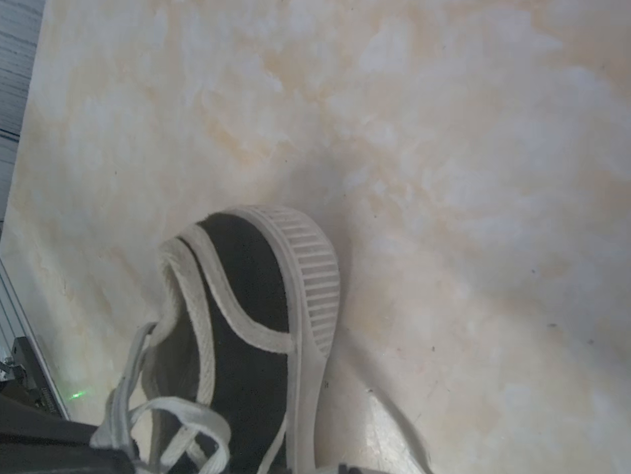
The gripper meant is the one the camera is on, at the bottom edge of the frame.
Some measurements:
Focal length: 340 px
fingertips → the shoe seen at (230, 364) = 5.2 cm
